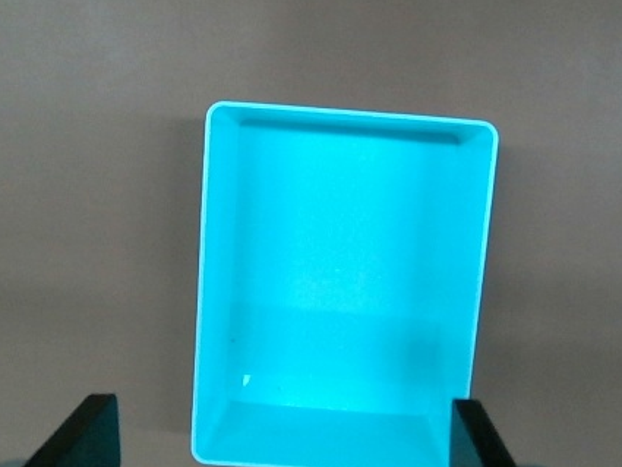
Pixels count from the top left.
(1) Depth reading at the spot at x=265, y=148 in m?
Solution: 0.570 m
(2) Does the spot at x=245, y=255 lie beyond 0.2 m of the camera?
Solution: yes
(3) what depth is the spot at x=166, y=22 at
Measure in m.
Solution: 0.555 m
(4) How far is the spot at x=441, y=436 from where the picture was taken in m?
Solution: 0.558 m
(5) Quick one: depth of the spot at x=392, y=401 in m?
Solution: 0.607 m
